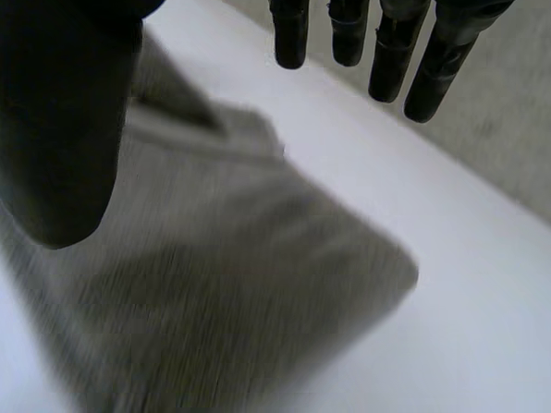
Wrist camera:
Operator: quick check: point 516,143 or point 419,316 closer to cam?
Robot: point 419,316
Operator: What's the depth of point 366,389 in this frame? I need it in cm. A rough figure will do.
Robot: roughly 30 cm
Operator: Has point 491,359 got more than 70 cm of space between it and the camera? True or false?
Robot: false
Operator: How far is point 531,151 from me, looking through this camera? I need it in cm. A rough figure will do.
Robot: roughly 58 cm
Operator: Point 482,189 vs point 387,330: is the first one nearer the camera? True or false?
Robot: false
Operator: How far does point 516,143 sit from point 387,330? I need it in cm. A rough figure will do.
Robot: roughly 44 cm
